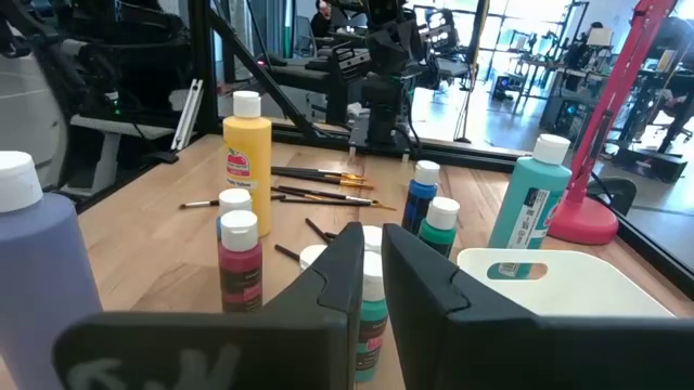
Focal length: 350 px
A person faces the camera. To push the white cap located at (20, 185) toward the yellow bottle located at (246, 126), which way should they slide it, their right or left? Return JSON. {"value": "left"}
Suppose the yellow bottle located at (246, 126) is rotated so it points at the white cap located at (20, 185). Does it then point left or right in the camera's view? Return JSON. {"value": "left"}
In a list sorted by increasing x-coordinate, would an object exactly at the image centre come before or after the white bin located at (583, 287)? Return JSON. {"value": "before"}
If the left and right halves of the photo were swapped, would the part of the white bin located at (583, 287) end up in the right half? Return JSON. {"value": "no"}
